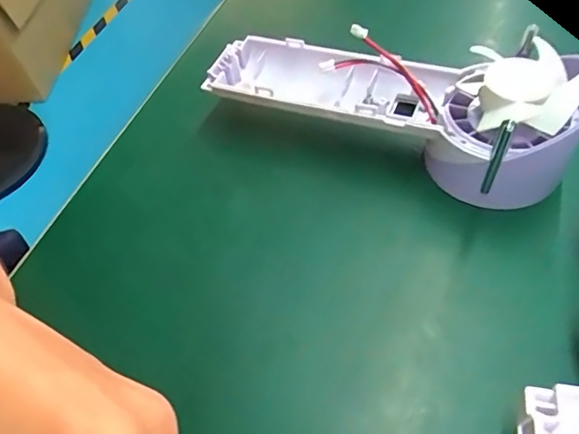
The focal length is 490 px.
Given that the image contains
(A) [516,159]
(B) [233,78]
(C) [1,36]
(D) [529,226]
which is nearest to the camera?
(A) [516,159]

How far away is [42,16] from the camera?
4.581 ft

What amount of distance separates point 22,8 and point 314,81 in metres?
1.405

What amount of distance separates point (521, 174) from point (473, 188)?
0.020m

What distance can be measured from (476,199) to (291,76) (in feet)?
0.374

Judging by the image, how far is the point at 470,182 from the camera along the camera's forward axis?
0.213 metres

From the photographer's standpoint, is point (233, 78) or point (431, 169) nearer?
point (431, 169)

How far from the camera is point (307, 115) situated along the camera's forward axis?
0.773 feet

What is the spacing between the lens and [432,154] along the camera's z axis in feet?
0.710

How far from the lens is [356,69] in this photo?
0.246 m

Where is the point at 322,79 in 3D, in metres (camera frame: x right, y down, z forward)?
(0.016, -0.067, 0.241)

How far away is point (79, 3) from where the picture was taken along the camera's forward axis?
4.849ft

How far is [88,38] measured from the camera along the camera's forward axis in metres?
1.605

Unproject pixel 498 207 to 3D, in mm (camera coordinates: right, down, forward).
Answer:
(95, -4, 221)

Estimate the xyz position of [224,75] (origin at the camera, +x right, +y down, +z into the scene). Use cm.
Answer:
(-3.3, -7.1, 24.7)

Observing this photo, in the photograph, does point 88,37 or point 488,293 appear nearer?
point 488,293

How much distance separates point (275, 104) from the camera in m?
0.237

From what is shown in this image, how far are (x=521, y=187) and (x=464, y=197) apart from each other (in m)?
0.024

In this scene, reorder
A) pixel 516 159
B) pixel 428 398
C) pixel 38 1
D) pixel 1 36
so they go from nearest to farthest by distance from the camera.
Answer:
pixel 428 398 → pixel 516 159 → pixel 1 36 → pixel 38 1

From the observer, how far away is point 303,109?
0.234m

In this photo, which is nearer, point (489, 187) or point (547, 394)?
point (547, 394)

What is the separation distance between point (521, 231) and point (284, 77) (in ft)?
0.467
